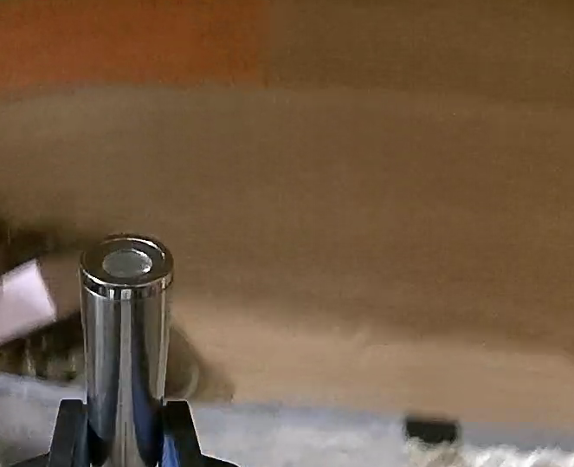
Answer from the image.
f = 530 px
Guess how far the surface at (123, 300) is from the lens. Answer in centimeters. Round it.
9 cm.
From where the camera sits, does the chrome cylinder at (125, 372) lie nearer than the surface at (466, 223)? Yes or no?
Yes.
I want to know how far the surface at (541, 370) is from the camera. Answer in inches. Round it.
14 in.
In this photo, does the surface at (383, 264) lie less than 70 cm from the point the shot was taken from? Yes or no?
Yes.
